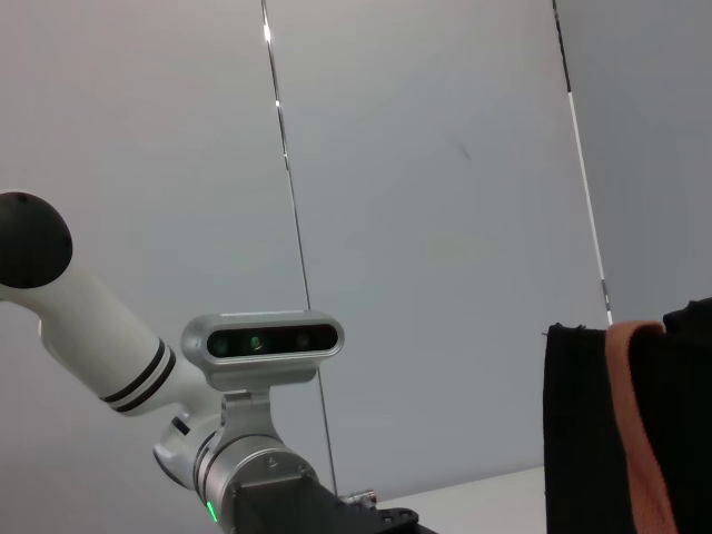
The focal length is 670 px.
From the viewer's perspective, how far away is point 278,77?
0.861m

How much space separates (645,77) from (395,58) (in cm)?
30.8

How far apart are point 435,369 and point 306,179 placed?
29.6 cm

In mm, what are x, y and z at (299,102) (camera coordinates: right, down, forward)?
(-82, -212, 863)

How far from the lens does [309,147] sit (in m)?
0.862

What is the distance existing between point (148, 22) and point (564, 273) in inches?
24.57

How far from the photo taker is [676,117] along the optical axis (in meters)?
0.757

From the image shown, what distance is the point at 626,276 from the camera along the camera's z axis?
0.877m

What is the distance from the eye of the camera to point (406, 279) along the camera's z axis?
87.2cm

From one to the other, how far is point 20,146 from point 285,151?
1.008 ft

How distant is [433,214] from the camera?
887mm

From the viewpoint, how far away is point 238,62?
852 mm

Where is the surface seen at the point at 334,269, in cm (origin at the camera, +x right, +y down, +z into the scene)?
(-3.7, 0.2, 85.5)

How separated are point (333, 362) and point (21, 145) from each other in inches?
17.67

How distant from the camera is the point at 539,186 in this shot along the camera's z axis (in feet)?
3.019

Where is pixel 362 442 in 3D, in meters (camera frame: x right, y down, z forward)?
(-0.002, 0.217, 0.842)

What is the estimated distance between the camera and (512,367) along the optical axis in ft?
2.922

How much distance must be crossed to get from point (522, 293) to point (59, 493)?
24.14 inches
